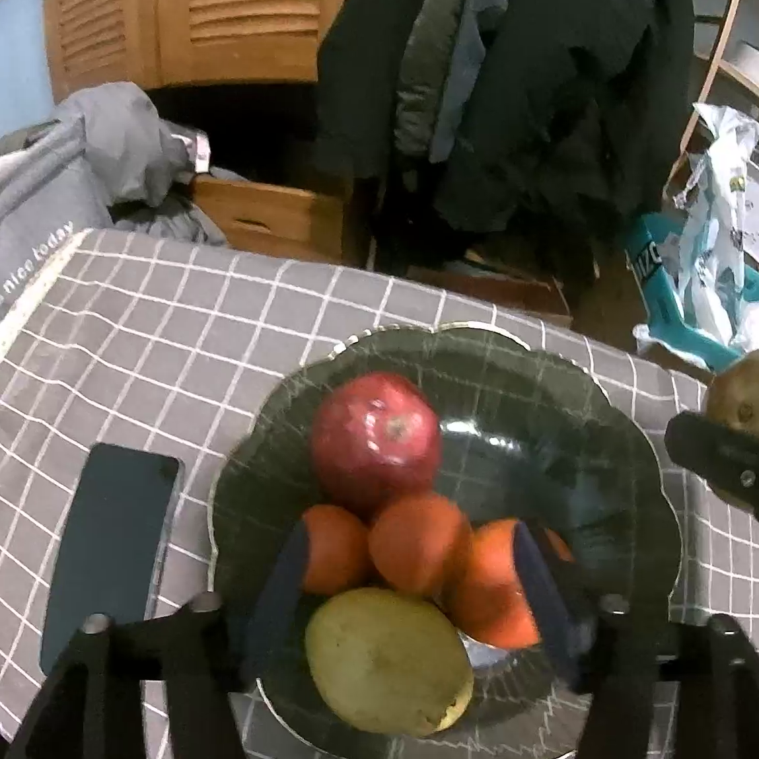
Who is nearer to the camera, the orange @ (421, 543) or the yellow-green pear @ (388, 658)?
The yellow-green pear
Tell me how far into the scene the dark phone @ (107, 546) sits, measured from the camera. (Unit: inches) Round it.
About 7 in
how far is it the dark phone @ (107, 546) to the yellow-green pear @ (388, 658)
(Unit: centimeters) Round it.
About 18 cm
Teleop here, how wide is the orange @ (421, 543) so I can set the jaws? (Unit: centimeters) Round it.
About 4 cm
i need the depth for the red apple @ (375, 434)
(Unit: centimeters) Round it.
About 19 cm
